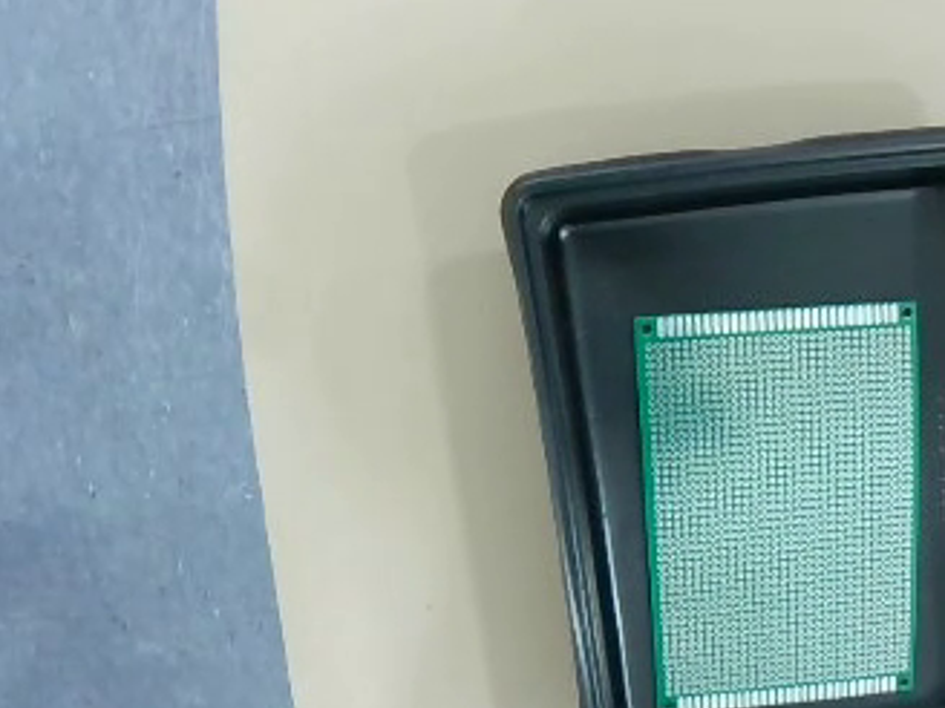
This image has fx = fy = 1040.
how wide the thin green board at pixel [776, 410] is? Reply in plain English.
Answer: That'd be about 7.9 centimeters.
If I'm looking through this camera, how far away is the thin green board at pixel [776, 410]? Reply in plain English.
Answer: Somewhere near 28.4 centimeters.
